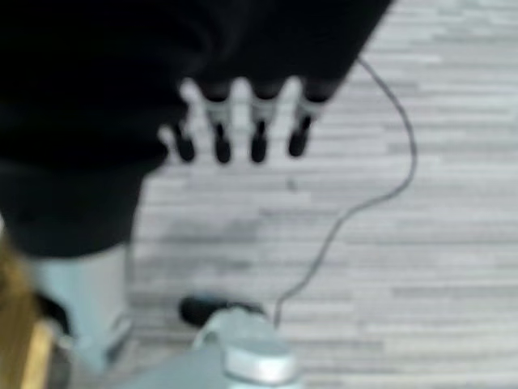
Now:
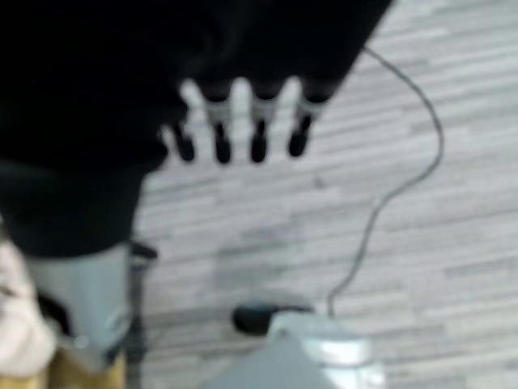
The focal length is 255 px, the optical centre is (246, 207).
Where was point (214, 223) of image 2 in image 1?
[179, 208]
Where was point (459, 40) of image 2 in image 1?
[450, 71]
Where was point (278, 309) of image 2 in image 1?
[226, 304]
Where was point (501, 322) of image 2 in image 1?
[436, 346]
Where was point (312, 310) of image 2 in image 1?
[260, 310]
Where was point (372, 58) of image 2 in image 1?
[366, 71]
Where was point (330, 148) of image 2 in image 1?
[308, 153]
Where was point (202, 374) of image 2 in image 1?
[139, 359]
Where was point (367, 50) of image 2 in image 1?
[362, 62]
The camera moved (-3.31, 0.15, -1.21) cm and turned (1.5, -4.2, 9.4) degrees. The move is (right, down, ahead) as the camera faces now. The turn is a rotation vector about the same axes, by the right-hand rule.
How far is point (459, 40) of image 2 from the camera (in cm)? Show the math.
In image 1: (450, 71)
Lens distortion: small
Without the rotation = (450, 71) rotated by (-1.5, 4.2, -9.4) degrees = (453, 37)
Disparity in x = 453 - 459 = -6 px, too small to triangulate
Estimated depth: about 75.6 cm
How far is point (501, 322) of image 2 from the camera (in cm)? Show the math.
In image 1: (436, 346)
Lens distortion: small
Without the rotation = (436, 346) rotated by (-1.5, 4.2, -9.4) degrees = (493, 327)
Disparity in x = 493 - 501 = -8 px, too small to triangulate
Estimated depth: about 49.9 cm
